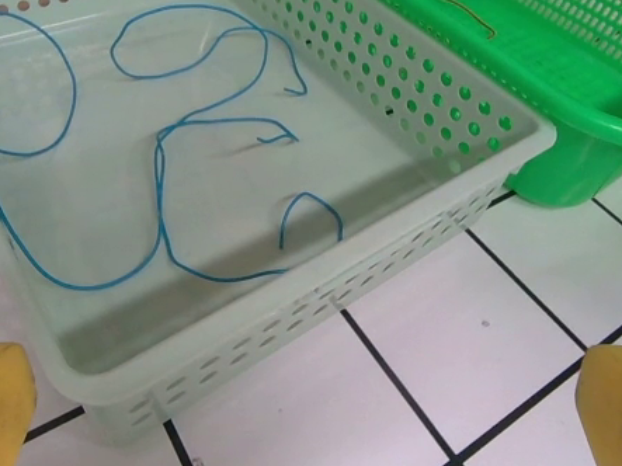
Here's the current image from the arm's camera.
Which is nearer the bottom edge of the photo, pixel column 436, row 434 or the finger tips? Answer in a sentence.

Pixel column 436, row 434 is closer to the bottom edge than the finger tips.

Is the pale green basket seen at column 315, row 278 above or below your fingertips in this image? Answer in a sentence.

In the image, the pale green basket seen at column 315, row 278 is above the fingertips.

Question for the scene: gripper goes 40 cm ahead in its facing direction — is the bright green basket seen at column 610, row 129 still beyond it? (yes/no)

no

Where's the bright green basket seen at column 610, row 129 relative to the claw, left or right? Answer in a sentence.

I'd say right.

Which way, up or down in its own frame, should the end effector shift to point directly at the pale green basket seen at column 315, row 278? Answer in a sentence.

To aim directly at the pale green basket seen at column 315, row 278, the end effector must shift, in its own frame, down.

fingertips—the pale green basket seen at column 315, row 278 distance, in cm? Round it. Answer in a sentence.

The gap is 11 cm.

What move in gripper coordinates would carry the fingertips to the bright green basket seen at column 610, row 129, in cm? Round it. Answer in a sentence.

It's 15 cm to the right, 3 cm down and 17 cm forward in the gripper's frame.

